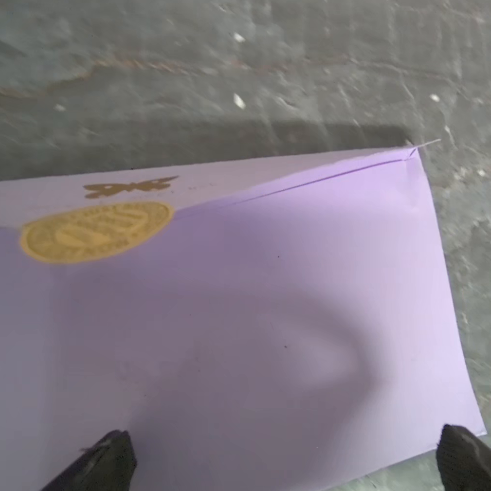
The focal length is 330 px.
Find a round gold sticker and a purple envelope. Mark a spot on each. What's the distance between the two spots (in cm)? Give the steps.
Round gold sticker: at (96, 230), depth ≈ 10.1 cm
Purple envelope: at (224, 316), depth ≈ 10.6 cm
Difference in the image plane ≈ 4.6 cm
Depth difference = 10.6 - 10.1 = 0.5 cm
Total distance = √(difference in the image plane² + depth difference²) = √(4.6² + 0.5²) = 4.6 cm
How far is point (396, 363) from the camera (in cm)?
12.0
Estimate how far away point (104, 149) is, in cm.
10.6
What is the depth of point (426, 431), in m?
0.121
